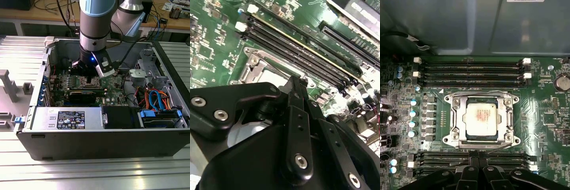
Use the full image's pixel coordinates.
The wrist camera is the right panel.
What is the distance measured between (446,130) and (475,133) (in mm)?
40

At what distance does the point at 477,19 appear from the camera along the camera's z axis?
0.150m

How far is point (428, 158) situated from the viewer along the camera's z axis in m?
0.199

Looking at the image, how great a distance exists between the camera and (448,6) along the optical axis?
0.139m

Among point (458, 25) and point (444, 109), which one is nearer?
point (458, 25)

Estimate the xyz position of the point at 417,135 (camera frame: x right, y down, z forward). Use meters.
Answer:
(-0.078, 0.054, 0.206)

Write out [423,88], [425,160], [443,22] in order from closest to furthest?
1. [443,22]
2. [425,160]
3. [423,88]

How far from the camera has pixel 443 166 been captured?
19.8 centimetres

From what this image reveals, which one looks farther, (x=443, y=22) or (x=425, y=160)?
(x=425, y=160)

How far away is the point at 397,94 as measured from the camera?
21.5 centimetres

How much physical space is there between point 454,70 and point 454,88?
0.085ft

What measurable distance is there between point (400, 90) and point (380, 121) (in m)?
0.050

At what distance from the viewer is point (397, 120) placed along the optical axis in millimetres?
209

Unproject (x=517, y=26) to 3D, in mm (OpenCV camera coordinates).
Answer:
(44, -71, 162)

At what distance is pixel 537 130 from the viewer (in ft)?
0.695

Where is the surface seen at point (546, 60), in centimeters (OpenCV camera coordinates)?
(10.4, -5.0, 23.0)

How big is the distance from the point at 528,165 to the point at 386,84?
21.7cm

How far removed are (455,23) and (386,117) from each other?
0.500ft

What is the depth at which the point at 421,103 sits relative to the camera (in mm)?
214

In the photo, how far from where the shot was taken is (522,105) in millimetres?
217

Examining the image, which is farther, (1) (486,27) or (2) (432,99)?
(2) (432,99)

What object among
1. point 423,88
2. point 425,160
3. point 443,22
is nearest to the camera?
point 443,22

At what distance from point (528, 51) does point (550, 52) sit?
3.0cm
